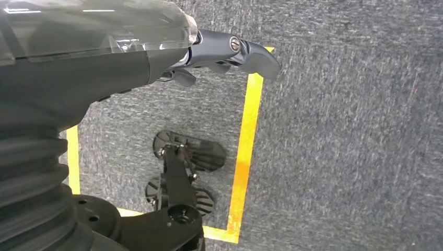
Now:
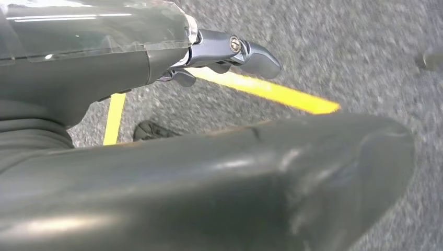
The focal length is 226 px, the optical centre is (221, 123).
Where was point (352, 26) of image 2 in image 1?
out of view
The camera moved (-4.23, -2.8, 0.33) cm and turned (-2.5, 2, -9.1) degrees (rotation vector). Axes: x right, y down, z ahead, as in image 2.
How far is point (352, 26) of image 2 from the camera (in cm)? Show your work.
In image 1: out of view, so can't triangulate
Estimated depth ≈ 20.9 cm
